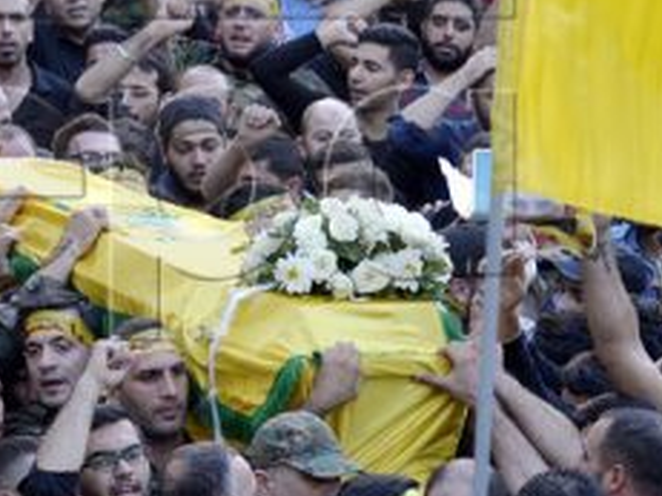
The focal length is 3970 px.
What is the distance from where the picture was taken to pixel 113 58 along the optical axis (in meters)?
14.9

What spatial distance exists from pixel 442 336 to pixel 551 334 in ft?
3.51

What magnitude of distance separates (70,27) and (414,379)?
14.3ft

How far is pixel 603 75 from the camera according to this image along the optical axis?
25.9ft

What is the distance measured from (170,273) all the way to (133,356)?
665mm

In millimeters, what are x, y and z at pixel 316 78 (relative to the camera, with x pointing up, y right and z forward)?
(639, -54, 14995)

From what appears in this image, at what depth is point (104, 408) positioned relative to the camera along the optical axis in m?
11.2

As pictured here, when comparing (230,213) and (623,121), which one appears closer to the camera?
(623,121)

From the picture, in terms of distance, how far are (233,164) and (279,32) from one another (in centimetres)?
213

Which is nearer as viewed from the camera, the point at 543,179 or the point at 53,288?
the point at 543,179

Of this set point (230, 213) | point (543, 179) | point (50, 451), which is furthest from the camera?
point (230, 213)

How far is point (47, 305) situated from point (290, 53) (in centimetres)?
333

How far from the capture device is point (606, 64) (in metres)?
7.90

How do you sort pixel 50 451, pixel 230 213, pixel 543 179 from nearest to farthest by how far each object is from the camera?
pixel 543 179
pixel 50 451
pixel 230 213

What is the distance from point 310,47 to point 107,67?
2.61ft

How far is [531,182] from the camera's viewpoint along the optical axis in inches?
308

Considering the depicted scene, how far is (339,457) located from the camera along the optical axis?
35.0 ft

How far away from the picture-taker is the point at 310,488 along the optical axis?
10.6 meters

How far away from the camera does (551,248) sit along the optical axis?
12.2 meters

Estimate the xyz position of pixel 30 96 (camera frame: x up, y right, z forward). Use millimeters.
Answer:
(565, -1119, 14737)

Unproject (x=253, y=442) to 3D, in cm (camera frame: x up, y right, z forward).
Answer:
(-54, -22, 1107)

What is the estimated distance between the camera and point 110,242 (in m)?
12.4

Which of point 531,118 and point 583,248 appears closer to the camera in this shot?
point 531,118
